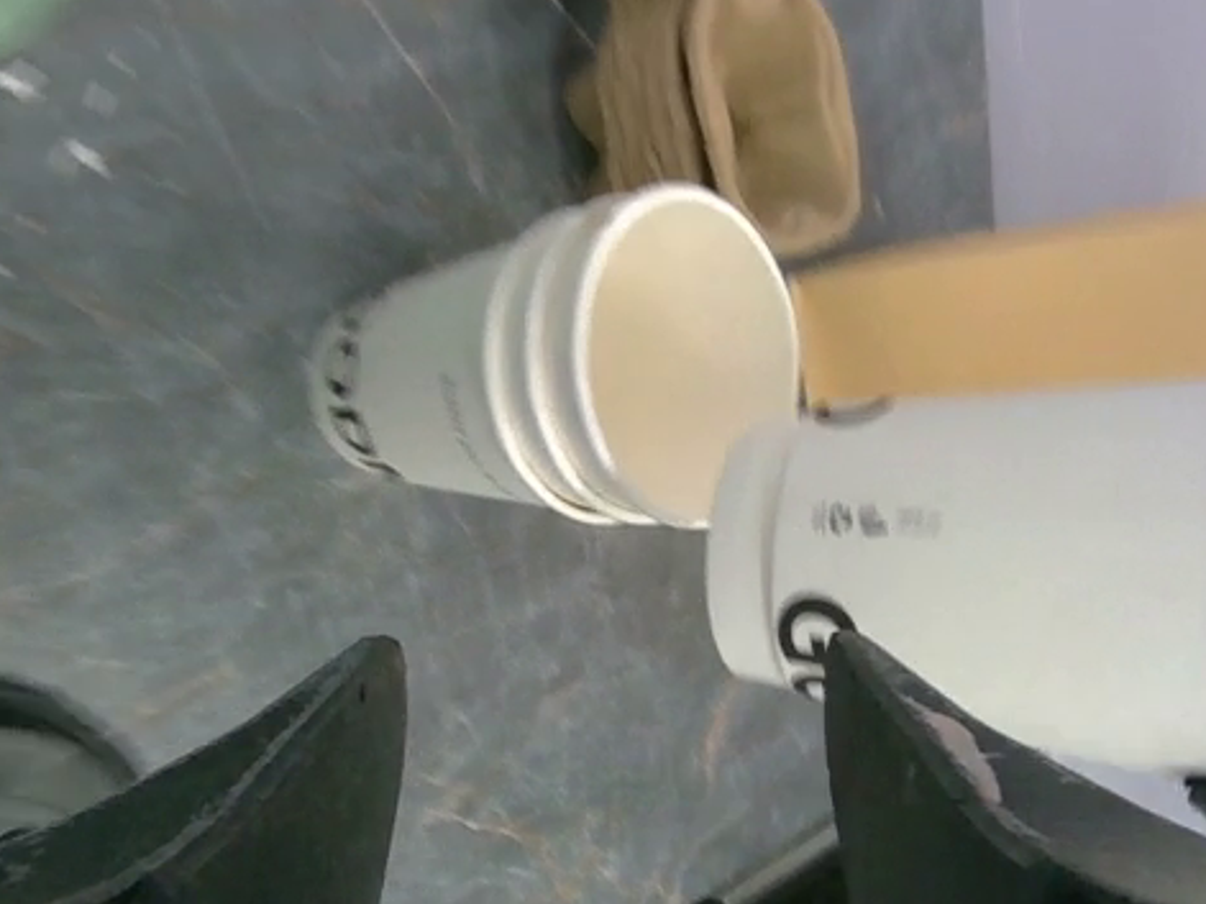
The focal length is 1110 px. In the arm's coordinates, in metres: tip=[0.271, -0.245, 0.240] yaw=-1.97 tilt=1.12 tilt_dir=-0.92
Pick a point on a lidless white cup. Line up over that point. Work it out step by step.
Lidless white cup: pixel (1063, 539)
Where the gripper would land: (30, 601)
Error right in the image ≈ 0.087 m
Error up in the image ≈ 0.016 m
Image right, in the arm's axes = (cos(yaw), sin(yaw)) = (cos(-1.97), sin(-1.97)) = (-0.389, -0.921)
Image up, in the arm's axes = (-sin(yaw), cos(yaw)) = (0.921, -0.389)
Move = error right × image right + error up × image up = 0.087 × (-0.389, -0.921) + 0.016 × (0.921, -0.389) = (-0.019, -0.086) m
Goal = tip + move = (0.271, -0.245) + (-0.019, -0.086) = (0.252, -0.331) m
Distance to move = √((-0.019)² + (-0.086)²) = 0.088 m
Lined up before moving (within 0.02 m)? 0.088 ≥ 0.02, so no
